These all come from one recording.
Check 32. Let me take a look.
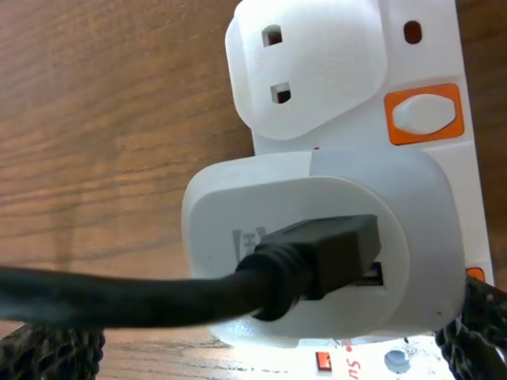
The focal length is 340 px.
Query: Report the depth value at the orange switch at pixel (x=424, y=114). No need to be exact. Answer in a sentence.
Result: The depth of the orange switch at pixel (x=424, y=114) is 10 centimeters.
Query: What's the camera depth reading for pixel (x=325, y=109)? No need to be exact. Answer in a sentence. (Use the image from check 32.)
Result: The distance from the camera to pixel (x=325, y=109) is 10 centimeters.
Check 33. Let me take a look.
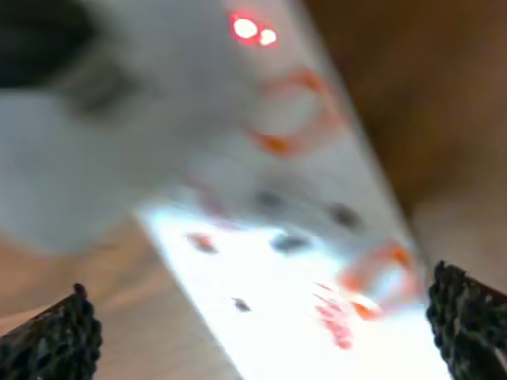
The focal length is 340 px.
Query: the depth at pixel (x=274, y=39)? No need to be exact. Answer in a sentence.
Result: Pixel (x=274, y=39) appears at a camera distance of 8 centimeters.
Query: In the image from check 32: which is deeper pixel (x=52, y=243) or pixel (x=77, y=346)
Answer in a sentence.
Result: Seen from the camera, of pixel (x=52, y=243) and pixel (x=77, y=346) the further one is pixel (x=52, y=243).
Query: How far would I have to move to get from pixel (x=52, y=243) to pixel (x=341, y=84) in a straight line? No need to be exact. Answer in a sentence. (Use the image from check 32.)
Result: distance from pixel (x=52, y=243) to pixel (x=341, y=84) is roughly 17 centimeters
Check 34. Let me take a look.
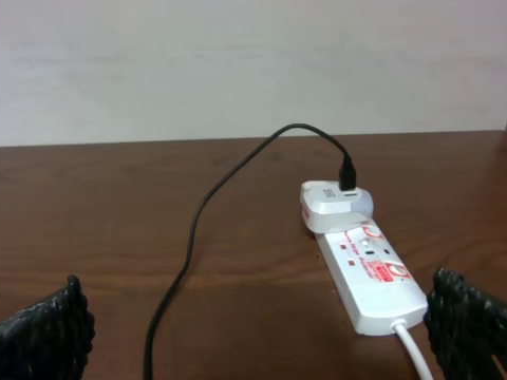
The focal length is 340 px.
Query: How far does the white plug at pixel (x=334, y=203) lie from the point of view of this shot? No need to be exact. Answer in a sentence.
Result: From the viewpoint of this photo, the white plug at pixel (x=334, y=203) is 34 centimeters away.
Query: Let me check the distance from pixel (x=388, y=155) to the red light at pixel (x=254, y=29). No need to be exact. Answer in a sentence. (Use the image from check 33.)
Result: Measured in 3D, the distance from pixel (x=388, y=155) to the red light at pixel (x=254, y=29) is 6 centimeters.
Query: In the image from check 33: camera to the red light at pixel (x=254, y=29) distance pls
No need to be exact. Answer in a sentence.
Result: Seen from the camera, the red light at pixel (x=254, y=29) lies at a depth of 8 centimeters.
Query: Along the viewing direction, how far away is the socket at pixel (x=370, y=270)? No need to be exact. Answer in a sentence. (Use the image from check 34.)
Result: The socket at pixel (x=370, y=270) sits 30 centimeters from the camera.
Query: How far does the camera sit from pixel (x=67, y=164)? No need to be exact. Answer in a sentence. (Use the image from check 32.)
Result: Measured from the camera, pixel (x=67, y=164) is 18 centimeters away.
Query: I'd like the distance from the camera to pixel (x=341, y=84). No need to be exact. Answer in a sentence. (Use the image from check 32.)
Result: Judging by eye, pixel (x=341, y=84) is 10 centimeters from the camera.
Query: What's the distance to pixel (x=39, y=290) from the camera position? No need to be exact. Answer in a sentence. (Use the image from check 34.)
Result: The distance from the camera to pixel (x=39, y=290) is 31 centimeters.
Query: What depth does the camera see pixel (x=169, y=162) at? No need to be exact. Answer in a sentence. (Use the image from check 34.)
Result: The camera is separated from pixel (x=169, y=162) by 54 centimeters.
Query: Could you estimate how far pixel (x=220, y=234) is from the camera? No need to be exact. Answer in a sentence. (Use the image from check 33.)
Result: Pixel (x=220, y=234) sits 10 centimeters from the camera.
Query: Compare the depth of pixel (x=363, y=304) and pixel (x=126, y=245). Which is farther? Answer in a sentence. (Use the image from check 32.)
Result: Given pixel (x=363, y=304) and pixel (x=126, y=245), the farther one from the lens is pixel (x=126, y=245).
